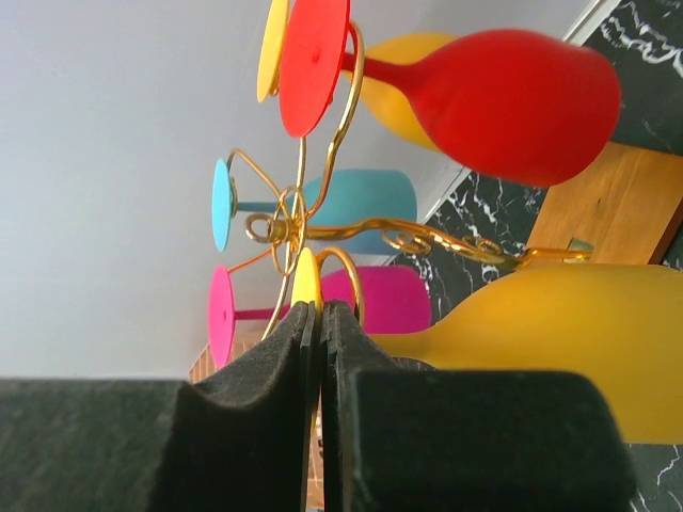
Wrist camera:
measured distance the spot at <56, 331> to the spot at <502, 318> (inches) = 34.6
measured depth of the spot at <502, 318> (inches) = 6.4
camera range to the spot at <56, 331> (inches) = 31.0
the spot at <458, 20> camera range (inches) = 16.9
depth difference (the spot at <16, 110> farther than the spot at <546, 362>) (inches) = 10.5
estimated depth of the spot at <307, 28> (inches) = 7.3
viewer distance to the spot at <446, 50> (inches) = 8.2
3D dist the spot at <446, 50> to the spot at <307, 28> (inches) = 2.8
